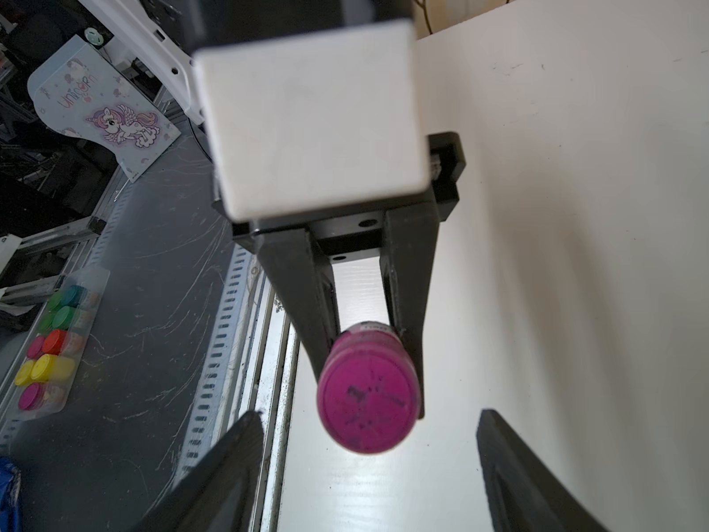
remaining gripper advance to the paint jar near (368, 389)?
7 mm
